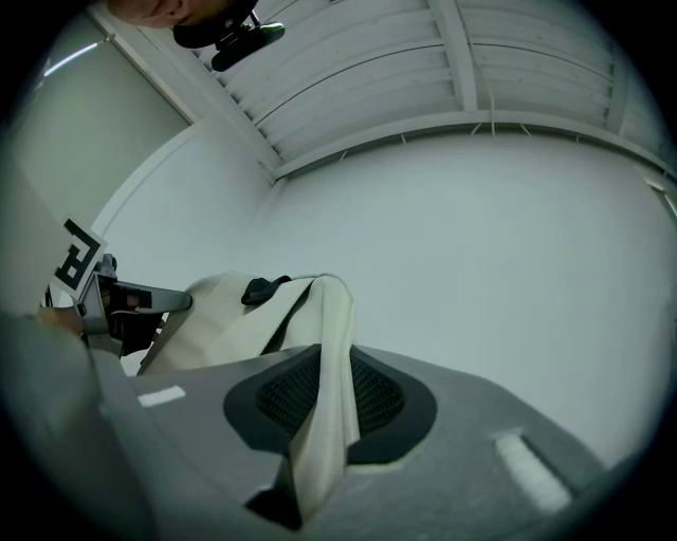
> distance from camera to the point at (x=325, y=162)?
140.9 cm
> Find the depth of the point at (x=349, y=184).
104.9 cm
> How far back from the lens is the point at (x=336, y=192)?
106.3 cm
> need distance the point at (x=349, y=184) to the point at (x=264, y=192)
97.2 cm
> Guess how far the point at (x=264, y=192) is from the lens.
149.4 cm
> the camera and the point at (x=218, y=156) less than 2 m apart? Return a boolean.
true
